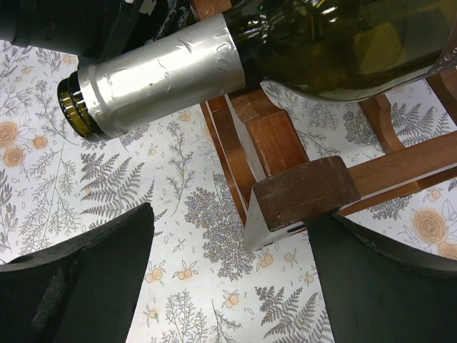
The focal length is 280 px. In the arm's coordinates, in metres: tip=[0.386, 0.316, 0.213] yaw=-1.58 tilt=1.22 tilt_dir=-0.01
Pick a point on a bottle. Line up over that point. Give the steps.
Bottle: pixel (332, 50)
Spot straight below the gripper: (233, 248)
Offset right in the picture: about 0.041 m
Offset up in the picture: about 0.044 m
Picture right, in the arm's axes = (cos(yaw), sin(yaw)) = (cos(-1.58), sin(-1.58)) = (-0.009, -1.000)
Picture up, in the arm's axes = (-sin(yaw), cos(yaw)) = (1.000, -0.009)
Move = offset right * picture right + offset up * picture up = 0.041 * (-0.009, -1.000) + 0.044 * (1.000, -0.009) = (0.044, -0.041) m
Goal = tip + move = (0.386, 0.316) + (0.044, -0.041) = (0.430, 0.275) m
Length of the move = sqrt(0.044^2 + (-0.041)^2) = 0.060 m
Lined up before the move (within 0.02 m)? 0.060 >= 0.02, so no
